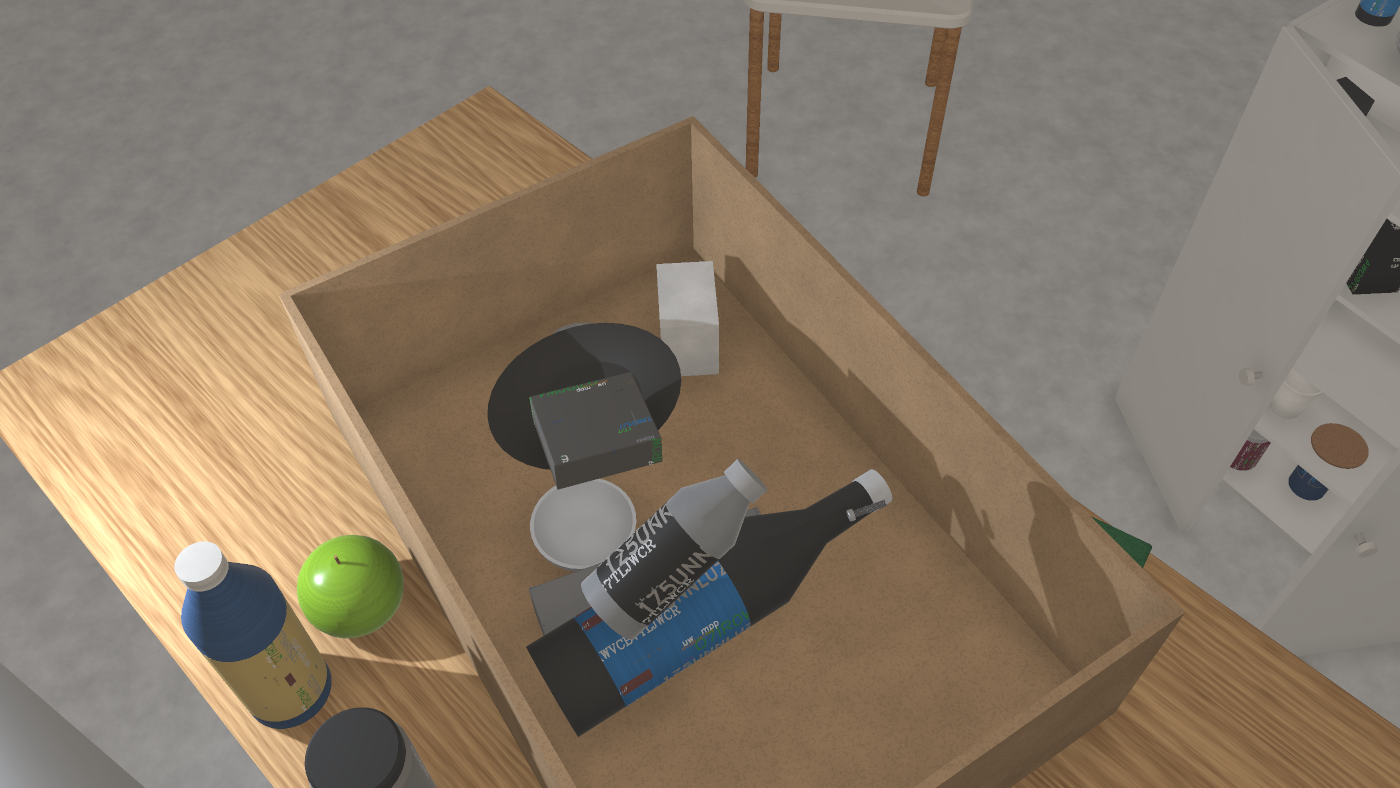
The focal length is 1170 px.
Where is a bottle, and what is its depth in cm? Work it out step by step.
Position in the image: (701, 615)
Edge pixels: (551, 692), (886, 485)
Size in pixels = sqrt((886 - 551)^2 + (692 - 485)^2) = 394 px
Actual size: about 30.1 cm
Depth = focal length * actual size / size in pixels = 1170 * 30.1 / 394 = 89.4 cm
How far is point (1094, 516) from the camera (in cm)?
101.0
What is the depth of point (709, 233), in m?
1.147
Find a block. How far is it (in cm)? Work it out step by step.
Position in the image: (689, 315)
Edge pixels: (685, 262), (692, 375)
Size in pixels = sqrt((692 - 685)^2 + (375 - 262)^2) = 113 px
Actual size: about 10.5 cm
Depth = focal length * actual size / size in pixels = 1170 * 10.5 / 113 = 108.7 cm
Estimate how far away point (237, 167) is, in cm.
264.3
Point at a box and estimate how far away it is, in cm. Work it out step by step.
Position in the image: (595, 430)
Edge pixels: (542, 443), (650, 414)
Size in pixels = sqrt((650 - 542)^2 + (443 - 414)^2) = 112 px
Actual size: about 8.6 cm
Depth = focal length * actual size / size in pixels = 1170 * 8.6 / 112 = 89.8 cm
